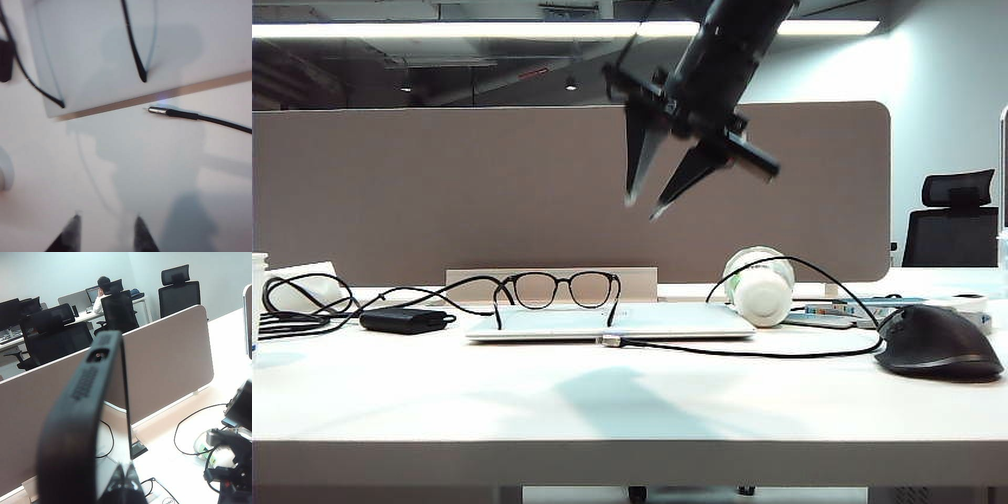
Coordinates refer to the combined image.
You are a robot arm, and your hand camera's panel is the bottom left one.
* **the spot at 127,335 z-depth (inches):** 30
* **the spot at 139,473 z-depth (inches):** 27
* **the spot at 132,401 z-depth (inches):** 33
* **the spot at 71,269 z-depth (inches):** 176
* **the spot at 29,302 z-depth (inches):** 118
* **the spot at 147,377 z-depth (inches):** 33
